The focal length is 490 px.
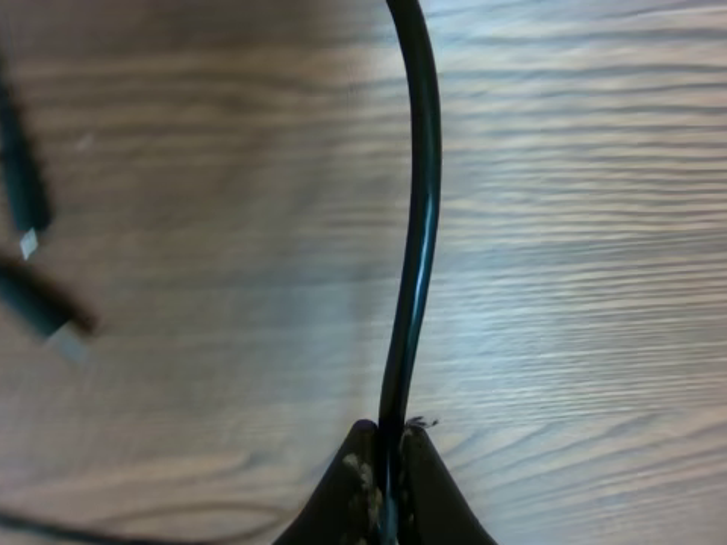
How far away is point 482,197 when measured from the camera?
0.16 meters

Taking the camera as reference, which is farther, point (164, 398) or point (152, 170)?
point (164, 398)

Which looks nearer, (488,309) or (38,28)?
(38,28)

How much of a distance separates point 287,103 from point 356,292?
0.07m

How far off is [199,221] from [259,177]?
0.086 feet

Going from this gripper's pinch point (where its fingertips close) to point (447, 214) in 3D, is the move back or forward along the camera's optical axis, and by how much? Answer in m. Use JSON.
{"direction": "forward", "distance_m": 0.071}

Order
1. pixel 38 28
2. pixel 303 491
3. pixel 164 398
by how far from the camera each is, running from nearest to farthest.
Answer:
pixel 38 28, pixel 164 398, pixel 303 491

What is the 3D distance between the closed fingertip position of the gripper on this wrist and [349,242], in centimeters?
8.9

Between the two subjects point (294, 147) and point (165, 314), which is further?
point (165, 314)

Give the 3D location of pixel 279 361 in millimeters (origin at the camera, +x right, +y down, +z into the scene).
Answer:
(-32, 35, 195)

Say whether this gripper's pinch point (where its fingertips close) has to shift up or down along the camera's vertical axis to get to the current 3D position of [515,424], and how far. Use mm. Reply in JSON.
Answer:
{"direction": "down", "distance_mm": 34}

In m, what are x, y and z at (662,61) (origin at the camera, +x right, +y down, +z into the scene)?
(0.091, -0.064, 0.143)

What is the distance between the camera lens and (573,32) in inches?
5.48

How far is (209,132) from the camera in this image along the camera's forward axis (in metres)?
0.15

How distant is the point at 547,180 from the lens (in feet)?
0.53

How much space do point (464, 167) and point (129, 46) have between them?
104 mm

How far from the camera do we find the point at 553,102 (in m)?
0.15

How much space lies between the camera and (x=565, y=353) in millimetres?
196

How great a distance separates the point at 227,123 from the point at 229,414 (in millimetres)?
119

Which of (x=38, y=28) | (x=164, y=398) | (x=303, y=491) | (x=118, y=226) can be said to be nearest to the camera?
(x=38, y=28)

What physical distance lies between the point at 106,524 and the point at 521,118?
0.26m

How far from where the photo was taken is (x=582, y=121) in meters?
0.15

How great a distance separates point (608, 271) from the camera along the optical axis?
178 millimetres

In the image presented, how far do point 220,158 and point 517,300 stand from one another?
4.57 inches

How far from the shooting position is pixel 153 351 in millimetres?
192

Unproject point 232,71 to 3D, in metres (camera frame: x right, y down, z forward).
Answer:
(-0.038, -0.058, 0.145)

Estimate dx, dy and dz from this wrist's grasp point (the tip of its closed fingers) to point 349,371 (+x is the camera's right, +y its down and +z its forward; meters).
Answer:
(-0.011, 0.006, 0.103)
